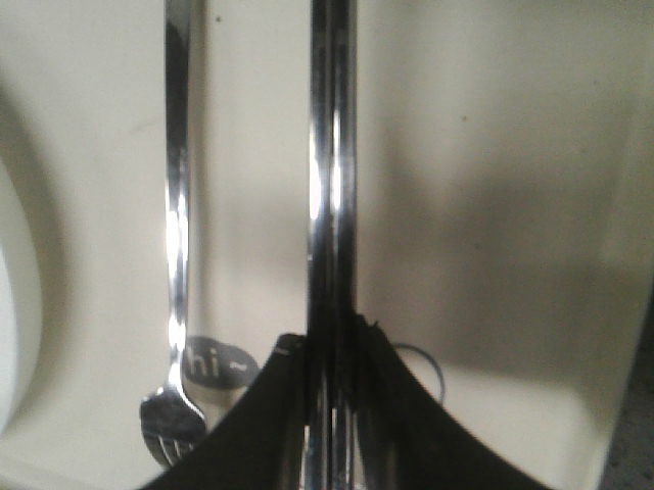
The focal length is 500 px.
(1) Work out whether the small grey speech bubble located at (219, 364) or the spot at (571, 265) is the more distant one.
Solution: Comparing how far the small grey speech bubble located at (219, 364) and the spot at (571, 265) are from the camera, the farther is the small grey speech bubble located at (219, 364).
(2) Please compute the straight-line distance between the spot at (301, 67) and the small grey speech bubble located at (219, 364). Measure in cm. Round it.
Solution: The spot at (301, 67) and the small grey speech bubble located at (219, 364) are 10 cm apart.
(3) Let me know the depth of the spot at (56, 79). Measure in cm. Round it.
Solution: The distance from the camera to the spot at (56, 79) is 15 cm.
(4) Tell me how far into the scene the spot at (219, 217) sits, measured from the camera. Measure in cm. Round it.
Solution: Along the camera's viewing axis, the spot at (219, 217) is 15 cm out.
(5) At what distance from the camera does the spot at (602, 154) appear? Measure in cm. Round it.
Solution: Measured from the camera, the spot at (602, 154) is 12 cm away.
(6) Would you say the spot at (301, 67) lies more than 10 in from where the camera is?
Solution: No.
